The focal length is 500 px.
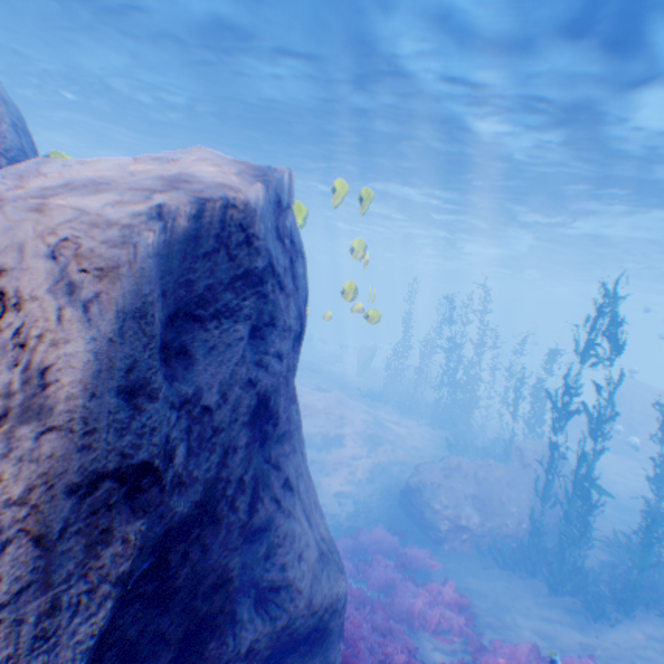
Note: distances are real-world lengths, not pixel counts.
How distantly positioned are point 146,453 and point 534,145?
1902 centimetres

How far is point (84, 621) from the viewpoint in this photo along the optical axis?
2.62 meters

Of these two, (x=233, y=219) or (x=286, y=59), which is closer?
(x=233, y=219)

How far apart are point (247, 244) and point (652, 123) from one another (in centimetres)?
1554

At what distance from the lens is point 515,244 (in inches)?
1488

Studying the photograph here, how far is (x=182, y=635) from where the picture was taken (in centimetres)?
398

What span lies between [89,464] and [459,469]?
1626cm

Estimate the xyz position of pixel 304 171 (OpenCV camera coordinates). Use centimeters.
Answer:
(-148, -942, 2963)

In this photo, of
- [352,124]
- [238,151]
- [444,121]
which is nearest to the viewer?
[444,121]

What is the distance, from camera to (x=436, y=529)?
15.8 m

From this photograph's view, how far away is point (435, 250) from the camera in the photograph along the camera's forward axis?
50.1 m

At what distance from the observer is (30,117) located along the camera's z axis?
31.1 m

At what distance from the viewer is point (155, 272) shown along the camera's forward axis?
3383mm

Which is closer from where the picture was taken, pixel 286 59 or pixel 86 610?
pixel 86 610

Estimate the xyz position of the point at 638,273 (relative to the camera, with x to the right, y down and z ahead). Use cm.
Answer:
(2526, -477, 3907)

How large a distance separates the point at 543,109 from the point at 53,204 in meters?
15.7

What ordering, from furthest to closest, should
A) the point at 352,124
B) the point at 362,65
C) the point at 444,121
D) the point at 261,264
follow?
the point at 352,124, the point at 444,121, the point at 362,65, the point at 261,264

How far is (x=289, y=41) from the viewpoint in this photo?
14842 mm

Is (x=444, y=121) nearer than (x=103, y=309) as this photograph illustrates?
No

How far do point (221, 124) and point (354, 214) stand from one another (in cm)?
1726

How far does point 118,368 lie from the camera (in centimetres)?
298

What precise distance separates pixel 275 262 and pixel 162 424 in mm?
2422

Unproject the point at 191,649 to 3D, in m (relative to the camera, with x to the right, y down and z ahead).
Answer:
(-1.12, 2.58, 4.07)
